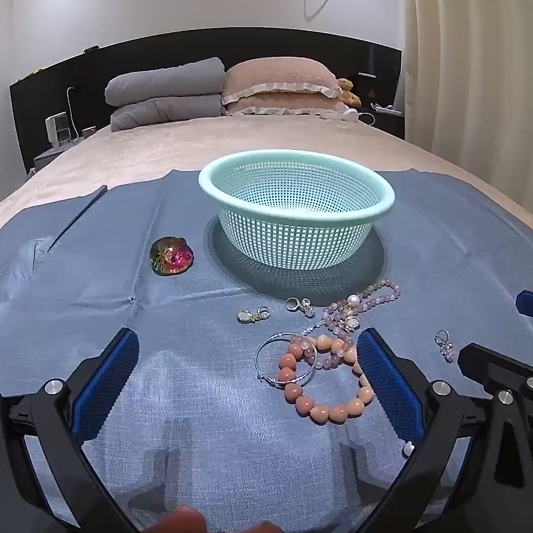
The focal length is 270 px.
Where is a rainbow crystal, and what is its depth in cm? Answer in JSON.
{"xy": [172, 255], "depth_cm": 26.6}
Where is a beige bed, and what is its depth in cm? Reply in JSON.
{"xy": [168, 154], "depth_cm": 64.4}
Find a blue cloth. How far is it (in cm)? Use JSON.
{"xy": [72, 285], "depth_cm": 25.0}
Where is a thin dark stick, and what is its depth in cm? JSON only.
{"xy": [79, 217], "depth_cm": 37.9}
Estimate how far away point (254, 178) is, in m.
0.35
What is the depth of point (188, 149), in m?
0.67
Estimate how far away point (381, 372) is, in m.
0.08
